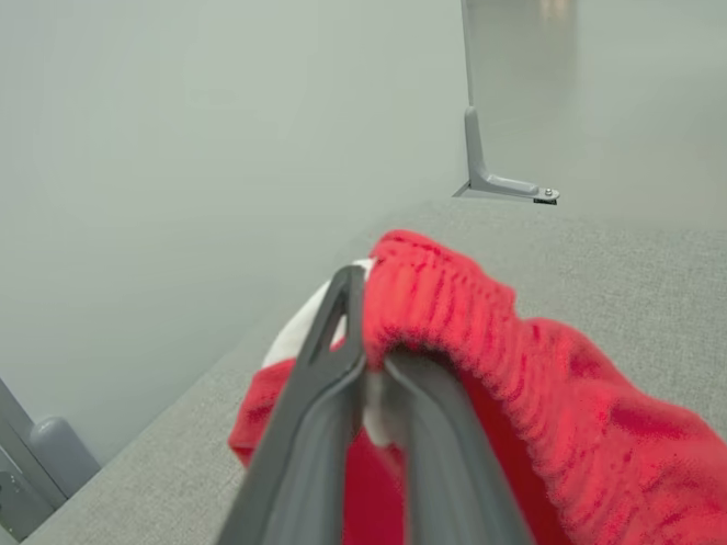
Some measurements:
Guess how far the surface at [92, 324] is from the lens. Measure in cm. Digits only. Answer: 59.1
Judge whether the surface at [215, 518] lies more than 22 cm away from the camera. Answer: Yes.
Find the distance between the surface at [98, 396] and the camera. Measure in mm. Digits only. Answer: 614
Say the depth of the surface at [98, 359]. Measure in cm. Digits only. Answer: 60.5
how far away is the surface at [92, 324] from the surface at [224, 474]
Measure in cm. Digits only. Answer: 36.7
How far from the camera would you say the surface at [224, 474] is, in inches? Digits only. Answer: 12.0
